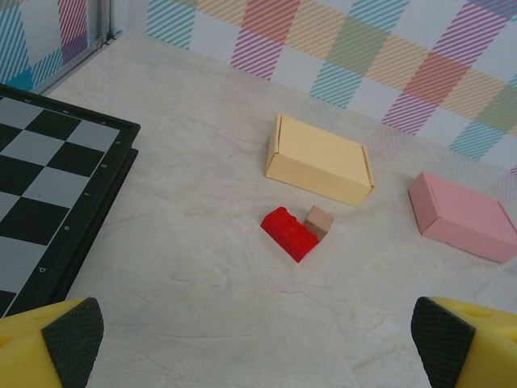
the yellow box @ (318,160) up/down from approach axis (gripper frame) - 8 cm down
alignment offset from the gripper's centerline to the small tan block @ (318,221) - 8 cm right; 12 cm down
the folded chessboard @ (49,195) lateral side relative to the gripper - left
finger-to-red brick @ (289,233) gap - 27 cm
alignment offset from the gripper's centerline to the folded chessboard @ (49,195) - 18 cm left; 5 cm down
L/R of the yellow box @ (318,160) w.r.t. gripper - right
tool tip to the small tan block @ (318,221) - 29 cm
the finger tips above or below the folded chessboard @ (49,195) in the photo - below
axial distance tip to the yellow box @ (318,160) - 35 cm
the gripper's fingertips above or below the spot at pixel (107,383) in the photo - above
